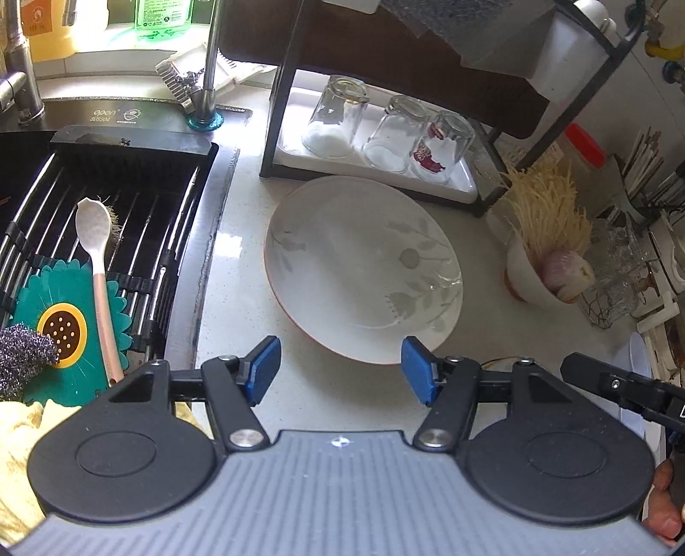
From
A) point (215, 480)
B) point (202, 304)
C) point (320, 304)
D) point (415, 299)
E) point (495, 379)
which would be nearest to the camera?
point (215, 480)

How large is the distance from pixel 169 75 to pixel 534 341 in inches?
22.35

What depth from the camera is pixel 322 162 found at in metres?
0.324

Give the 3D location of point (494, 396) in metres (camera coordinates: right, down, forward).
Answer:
(0.048, 0.041, 0.088)

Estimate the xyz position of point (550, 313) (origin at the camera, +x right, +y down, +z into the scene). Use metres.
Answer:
(0.293, 0.062, 0.379)

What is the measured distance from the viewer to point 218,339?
0.230m

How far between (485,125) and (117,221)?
0.498m

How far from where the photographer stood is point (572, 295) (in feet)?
0.978

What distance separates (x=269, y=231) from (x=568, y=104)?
33.9 centimetres

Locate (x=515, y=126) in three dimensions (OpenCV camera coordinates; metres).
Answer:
(0.236, -0.194, 0.361)

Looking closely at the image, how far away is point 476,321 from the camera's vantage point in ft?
1.059

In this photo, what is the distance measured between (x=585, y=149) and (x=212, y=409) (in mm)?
562

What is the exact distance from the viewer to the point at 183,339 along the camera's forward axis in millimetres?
220

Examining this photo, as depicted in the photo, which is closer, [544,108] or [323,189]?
[323,189]

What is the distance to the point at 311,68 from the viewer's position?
0.298 m

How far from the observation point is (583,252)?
0.326 m

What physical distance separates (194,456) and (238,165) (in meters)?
0.316

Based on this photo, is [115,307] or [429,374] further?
[115,307]

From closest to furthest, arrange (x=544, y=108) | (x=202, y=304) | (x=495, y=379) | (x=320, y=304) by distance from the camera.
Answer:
(x=495, y=379), (x=202, y=304), (x=320, y=304), (x=544, y=108)

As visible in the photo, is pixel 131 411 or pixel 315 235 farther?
pixel 315 235

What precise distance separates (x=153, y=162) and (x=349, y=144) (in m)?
0.235

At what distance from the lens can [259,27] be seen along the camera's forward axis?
0.248m

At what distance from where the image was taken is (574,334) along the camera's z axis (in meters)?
0.379
